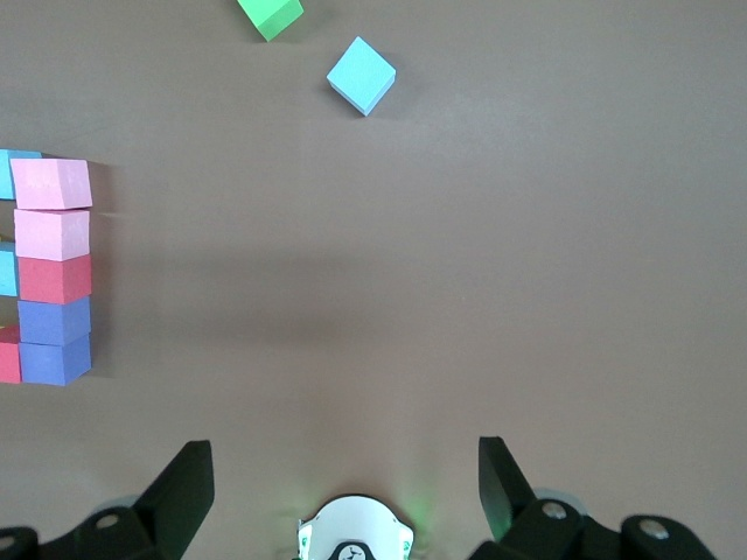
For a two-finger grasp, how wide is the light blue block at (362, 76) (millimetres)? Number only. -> 65
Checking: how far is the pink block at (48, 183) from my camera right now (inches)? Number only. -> 22.3
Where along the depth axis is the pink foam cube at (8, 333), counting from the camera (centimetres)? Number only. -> 63.9
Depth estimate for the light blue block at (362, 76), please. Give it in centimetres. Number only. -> 53.7
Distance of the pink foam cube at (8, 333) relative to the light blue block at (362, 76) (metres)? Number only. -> 0.609
